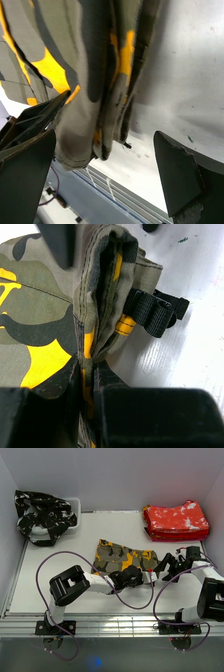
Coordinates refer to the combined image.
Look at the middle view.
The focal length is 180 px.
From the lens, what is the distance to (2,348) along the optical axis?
0.548ft

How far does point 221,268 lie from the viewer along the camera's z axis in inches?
6.00

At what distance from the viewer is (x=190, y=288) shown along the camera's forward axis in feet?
0.517

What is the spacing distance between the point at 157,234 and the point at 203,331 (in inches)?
3.83

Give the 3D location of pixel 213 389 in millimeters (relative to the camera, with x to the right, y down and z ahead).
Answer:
(76, 41, 143)

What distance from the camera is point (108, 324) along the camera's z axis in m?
0.114

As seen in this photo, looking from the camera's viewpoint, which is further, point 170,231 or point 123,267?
point 170,231

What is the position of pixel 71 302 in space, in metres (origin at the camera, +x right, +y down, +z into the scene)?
(-0.034, -0.029, 0.153)

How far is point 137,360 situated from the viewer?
164 mm

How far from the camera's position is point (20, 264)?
17.7 centimetres

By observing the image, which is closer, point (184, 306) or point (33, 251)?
point (184, 306)

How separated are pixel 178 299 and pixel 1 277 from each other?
0.180m

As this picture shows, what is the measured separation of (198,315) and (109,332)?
82 millimetres

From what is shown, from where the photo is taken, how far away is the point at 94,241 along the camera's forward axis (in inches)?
3.64

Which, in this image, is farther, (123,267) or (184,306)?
(184,306)

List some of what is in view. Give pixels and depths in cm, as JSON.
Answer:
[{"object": "olive trousers", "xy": [29, 326], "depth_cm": 16.3}, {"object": "black strap", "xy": [153, 312], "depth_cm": 11.1}]

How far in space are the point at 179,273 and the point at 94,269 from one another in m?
0.097

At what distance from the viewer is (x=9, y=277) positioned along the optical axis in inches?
7.23
